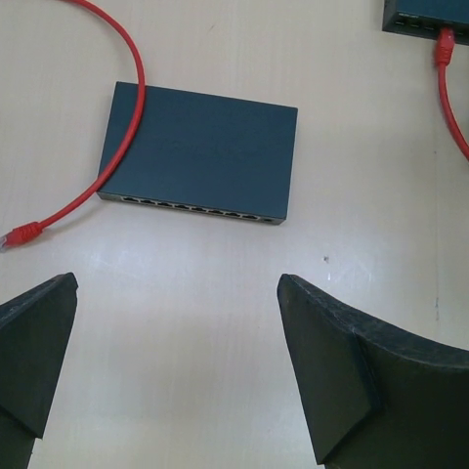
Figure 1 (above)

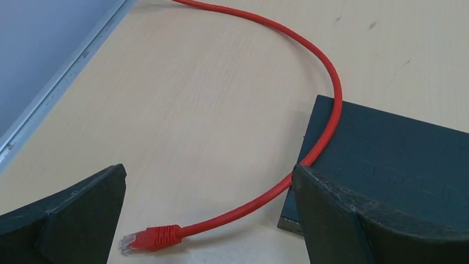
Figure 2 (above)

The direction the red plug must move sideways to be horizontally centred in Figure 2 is right.
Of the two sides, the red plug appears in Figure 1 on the right.
